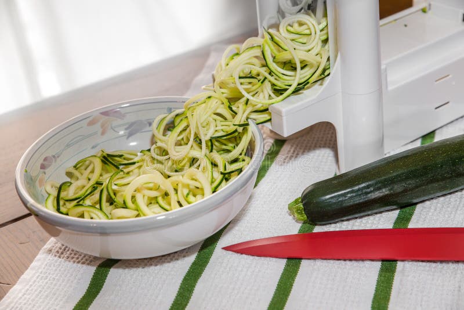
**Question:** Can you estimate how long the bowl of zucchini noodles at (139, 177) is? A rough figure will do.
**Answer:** 0.21 m

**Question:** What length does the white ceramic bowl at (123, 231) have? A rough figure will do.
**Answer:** 0.19 m

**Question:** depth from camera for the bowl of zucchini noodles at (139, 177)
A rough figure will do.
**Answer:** 0.74 m

